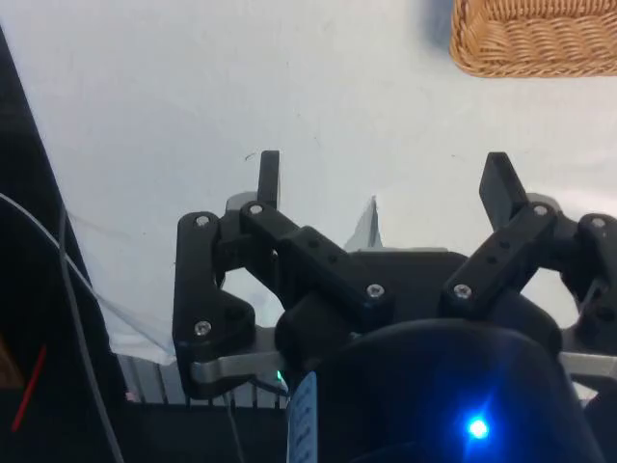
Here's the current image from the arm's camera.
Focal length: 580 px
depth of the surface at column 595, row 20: 21 inches.
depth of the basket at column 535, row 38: 21 inches.
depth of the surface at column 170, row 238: 30 inches.
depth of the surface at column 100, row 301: 34 inches.
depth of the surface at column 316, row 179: 27 inches.
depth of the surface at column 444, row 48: 22 inches.
